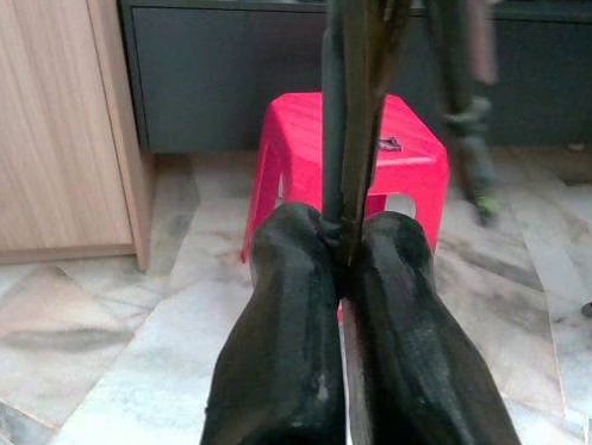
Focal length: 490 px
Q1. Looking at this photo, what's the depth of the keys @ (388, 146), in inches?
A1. Roughly 31.0 in from the viewpoint.

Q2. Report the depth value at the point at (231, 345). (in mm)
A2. Its depth is about 69 mm.

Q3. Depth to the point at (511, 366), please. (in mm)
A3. Looks like 1004 mm.

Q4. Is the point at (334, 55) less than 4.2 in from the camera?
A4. Yes

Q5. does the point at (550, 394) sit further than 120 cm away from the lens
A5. No

